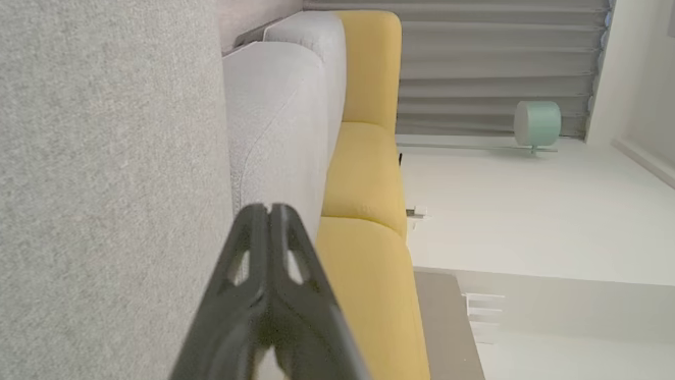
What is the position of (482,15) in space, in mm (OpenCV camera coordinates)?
(971, -1190, 3526)

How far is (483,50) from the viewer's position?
361.3cm

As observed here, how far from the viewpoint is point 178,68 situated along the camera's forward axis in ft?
0.838

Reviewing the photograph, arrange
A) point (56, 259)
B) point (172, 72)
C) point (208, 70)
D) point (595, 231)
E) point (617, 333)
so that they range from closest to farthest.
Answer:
point (56, 259) → point (172, 72) → point (208, 70) → point (617, 333) → point (595, 231)

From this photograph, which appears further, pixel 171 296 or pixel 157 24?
pixel 171 296

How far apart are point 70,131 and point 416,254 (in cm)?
212.2

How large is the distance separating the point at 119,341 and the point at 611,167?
361.1 cm

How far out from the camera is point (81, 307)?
17.0cm

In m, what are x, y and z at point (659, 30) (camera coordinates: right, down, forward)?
(2.031, -1.024, 3.414)

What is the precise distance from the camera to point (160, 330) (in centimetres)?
24.0

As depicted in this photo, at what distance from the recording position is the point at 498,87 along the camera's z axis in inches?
146.20

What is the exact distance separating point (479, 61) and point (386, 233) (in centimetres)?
231.7

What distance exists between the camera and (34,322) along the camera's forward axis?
14.5 cm

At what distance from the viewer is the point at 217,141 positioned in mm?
347

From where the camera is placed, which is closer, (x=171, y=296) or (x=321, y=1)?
(x=171, y=296)

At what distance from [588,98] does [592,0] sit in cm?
65.6

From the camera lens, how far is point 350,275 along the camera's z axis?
1471 mm

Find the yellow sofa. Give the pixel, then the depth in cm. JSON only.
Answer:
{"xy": [367, 188], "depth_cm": 202.8}
